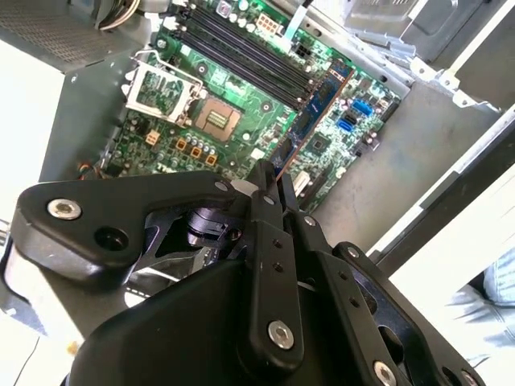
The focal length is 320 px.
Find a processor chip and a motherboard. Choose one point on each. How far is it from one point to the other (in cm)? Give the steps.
Processor chip: at (219, 120), depth ≈ 34.1 cm
Motherboard: at (228, 92), depth ≈ 32.7 cm
Offset in the image plane ≈ 2.7 cm
Depth offset = 34.1 - 32.7 = 1.4 cm
Total distance = √(offset in the image plane² + depth offset²) = √(2.7² + 1.4²) = 3.0 cm
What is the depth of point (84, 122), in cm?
25.4
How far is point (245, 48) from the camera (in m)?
0.300
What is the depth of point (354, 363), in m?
0.064
